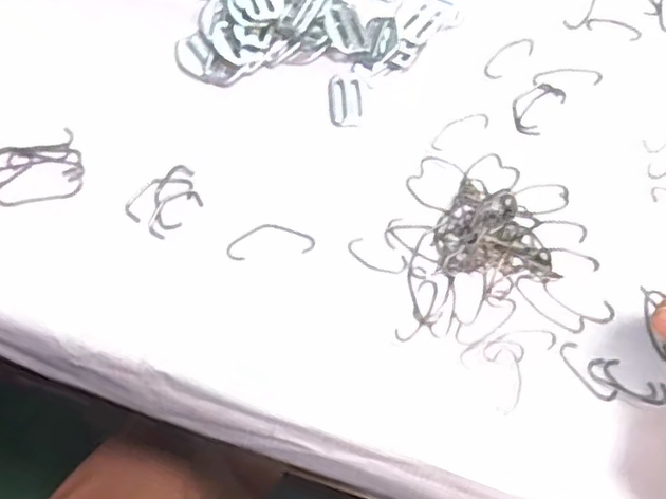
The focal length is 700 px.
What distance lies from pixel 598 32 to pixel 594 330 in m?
0.185

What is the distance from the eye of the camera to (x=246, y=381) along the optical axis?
1.119 ft

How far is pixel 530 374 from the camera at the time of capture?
1.120ft

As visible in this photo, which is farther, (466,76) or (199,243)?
(466,76)

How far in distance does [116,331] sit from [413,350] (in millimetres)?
148

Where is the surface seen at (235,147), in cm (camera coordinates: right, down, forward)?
(-5.4, -5.6, 38.4)

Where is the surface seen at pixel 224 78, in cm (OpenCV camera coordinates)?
(-6.2, -9.8, 39.9)

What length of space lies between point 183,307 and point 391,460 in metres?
0.127

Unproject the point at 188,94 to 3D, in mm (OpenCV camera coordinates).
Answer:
(-82, -88, 396)

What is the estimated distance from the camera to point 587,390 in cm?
34.0

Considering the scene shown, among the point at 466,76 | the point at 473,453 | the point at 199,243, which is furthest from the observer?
the point at 466,76

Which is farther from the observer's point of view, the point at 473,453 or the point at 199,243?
the point at 199,243

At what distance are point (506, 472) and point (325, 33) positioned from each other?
0.256 m

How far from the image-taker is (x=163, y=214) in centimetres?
36.8

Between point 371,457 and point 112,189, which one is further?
point 112,189

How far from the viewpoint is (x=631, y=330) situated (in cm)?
35.0

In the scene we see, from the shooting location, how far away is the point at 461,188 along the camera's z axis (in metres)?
0.377

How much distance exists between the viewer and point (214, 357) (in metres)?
0.345

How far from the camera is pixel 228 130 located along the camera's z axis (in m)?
0.389

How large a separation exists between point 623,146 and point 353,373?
0.652 ft

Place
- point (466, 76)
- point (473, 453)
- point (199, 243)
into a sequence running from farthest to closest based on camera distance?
1. point (466, 76)
2. point (199, 243)
3. point (473, 453)

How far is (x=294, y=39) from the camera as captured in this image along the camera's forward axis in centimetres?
40.3

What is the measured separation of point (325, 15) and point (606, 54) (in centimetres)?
16.6
